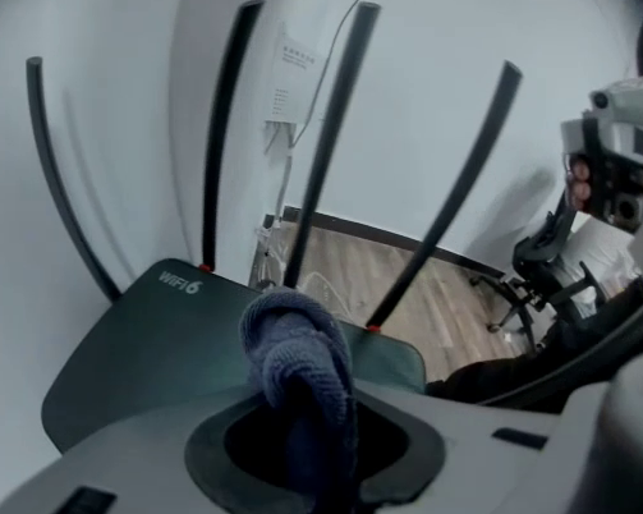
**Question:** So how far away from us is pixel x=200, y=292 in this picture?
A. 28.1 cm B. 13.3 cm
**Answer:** B.

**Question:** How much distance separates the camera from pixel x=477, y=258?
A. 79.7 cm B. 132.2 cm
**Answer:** B.

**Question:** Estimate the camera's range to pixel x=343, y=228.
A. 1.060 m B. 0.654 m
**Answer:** A.

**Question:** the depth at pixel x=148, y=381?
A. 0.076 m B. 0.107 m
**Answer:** A.

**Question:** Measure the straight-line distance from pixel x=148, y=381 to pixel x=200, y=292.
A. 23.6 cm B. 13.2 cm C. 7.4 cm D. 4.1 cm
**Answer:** C.

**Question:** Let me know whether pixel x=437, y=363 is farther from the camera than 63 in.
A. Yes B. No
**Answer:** B.

